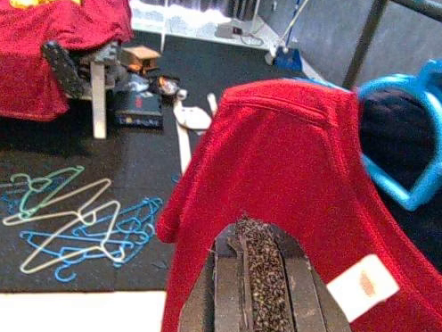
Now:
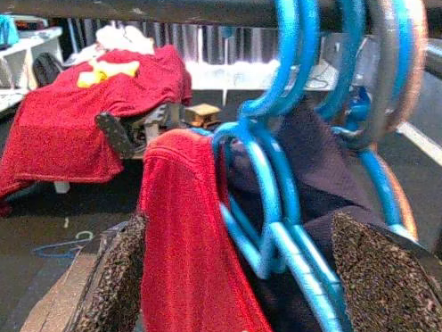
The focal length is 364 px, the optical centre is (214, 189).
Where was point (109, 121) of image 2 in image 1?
[58, 53]
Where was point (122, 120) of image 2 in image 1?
[71, 54]
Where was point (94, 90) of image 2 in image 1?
[32, 13]
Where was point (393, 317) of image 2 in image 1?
out of view
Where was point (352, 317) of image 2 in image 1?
out of view
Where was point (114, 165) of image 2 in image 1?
[59, 104]
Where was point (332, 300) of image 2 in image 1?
out of view
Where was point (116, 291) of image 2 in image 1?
on the gripper
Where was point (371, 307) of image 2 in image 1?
on the gripper
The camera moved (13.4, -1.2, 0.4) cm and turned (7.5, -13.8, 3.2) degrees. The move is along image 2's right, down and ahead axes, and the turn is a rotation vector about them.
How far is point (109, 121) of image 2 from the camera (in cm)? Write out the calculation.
In image 1: (58, 53)
Lens distortion: small
With the camera's turn undone = (58, 53) rotated by (-7.5, 13.8, -3.2) degrees = (152, 118)
Parallax in x = 152 - 109 = 43 px
Pixels from centre = 152 - 214 = -62 px
Depth = (focal length * move right - pixels from centre * move ahead) / parallax = (364 * 13.4 - (-62) * 0.4) / 43 = (4877.6 - (-24.8)) / 43 = 4902.4 / 43 = 114.0 cm
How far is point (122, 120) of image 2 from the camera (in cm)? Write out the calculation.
In image 1: (71, 54)
Lens distortion: small
With the camera's turn undone = (71, 54) rotated by (-7.5, 13.8, -3.2) degrees = (163, 118)
Parallax in x = 163 - 122 = 41 px
Pixels from centre = 163 - 214 = -51 px
Depth = (focal length * move right - pixels from centre * move ahead) / parallax = (364 * 13.4 - (-51) * 0.4) / 41 = (4877.6 - (-20.4)) / 41 = 4898 / 41 = 119.5 cm
